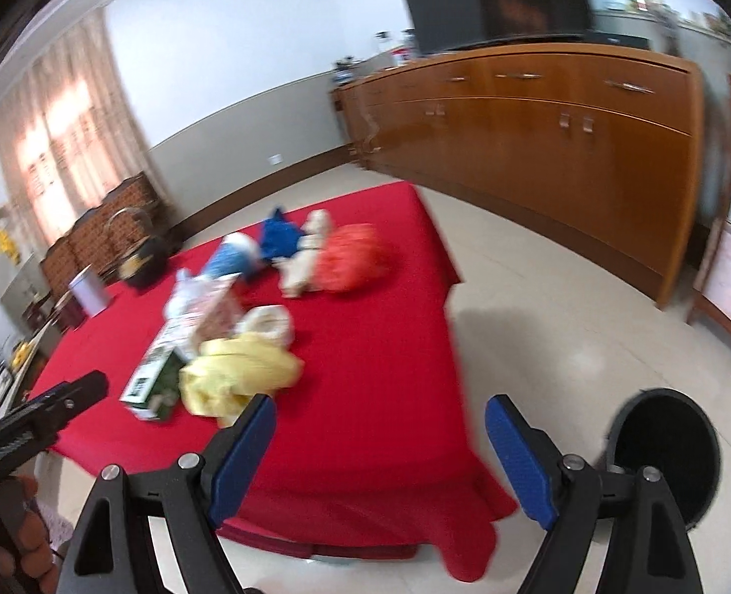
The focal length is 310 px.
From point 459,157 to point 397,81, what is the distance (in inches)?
23.19

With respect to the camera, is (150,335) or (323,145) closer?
(150,335)

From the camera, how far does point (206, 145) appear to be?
219.0 cm

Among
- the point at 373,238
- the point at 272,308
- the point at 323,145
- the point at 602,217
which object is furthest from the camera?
the point at 323,145

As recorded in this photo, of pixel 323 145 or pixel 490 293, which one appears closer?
pixel 490 293

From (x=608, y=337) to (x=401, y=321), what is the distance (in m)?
0.747

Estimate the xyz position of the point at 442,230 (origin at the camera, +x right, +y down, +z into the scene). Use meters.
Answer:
(0.333, -0.291, 1.286)

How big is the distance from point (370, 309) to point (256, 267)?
200 mm

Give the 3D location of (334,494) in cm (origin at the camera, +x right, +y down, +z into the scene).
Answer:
(-2.3, 13.4, 17.6)

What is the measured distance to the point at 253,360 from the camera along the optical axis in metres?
0.212

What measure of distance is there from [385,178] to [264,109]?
132.2 cm

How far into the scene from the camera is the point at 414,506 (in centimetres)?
18.0

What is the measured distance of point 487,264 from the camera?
1.028 meters

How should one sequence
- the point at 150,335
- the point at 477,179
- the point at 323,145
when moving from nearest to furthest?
1. the point at 150,335
2. the point at 477,179
3. the point at 323,145

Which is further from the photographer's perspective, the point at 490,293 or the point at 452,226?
the point at 452,226

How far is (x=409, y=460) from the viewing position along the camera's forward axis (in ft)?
0.544

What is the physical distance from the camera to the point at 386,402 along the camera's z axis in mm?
204

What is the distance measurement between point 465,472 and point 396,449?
4.7 cm

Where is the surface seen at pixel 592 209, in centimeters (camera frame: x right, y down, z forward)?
(73.9, -30.3, 77.3)

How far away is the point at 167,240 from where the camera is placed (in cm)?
215.4

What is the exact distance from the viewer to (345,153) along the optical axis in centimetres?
275.6

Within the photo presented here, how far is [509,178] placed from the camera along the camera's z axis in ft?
3.543

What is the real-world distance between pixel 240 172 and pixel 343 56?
1.476 meters
